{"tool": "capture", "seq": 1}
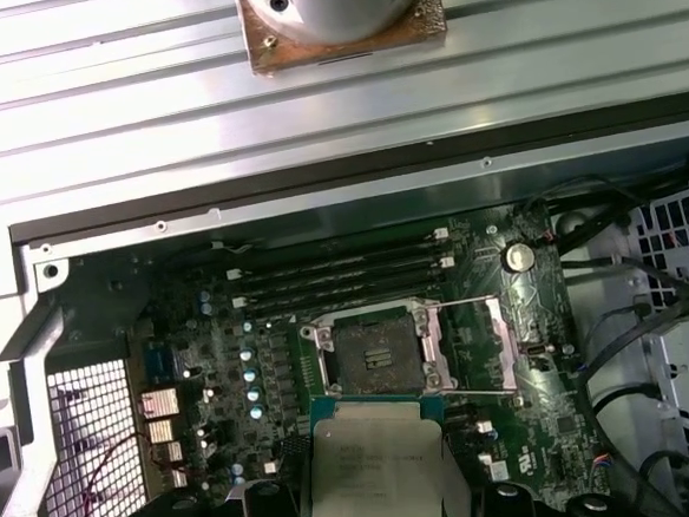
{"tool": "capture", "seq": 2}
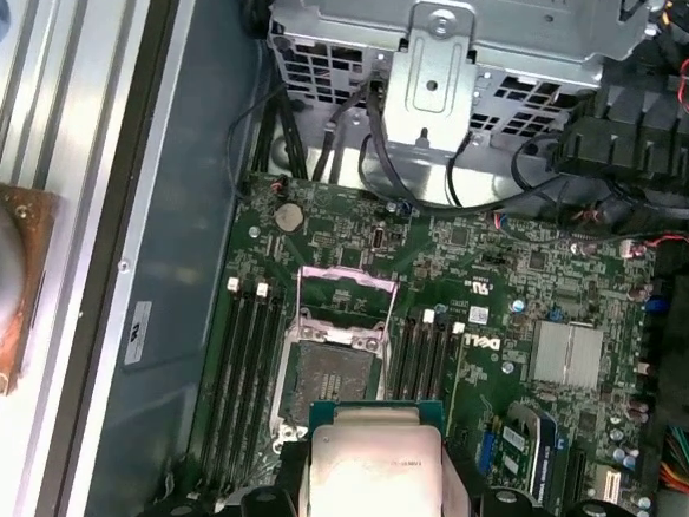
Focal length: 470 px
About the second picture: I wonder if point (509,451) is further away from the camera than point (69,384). yes
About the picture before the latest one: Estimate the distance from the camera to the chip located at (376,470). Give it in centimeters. 15.1
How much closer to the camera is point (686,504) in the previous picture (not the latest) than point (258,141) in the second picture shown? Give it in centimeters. 8.9
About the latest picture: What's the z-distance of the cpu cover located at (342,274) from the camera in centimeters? 28.4
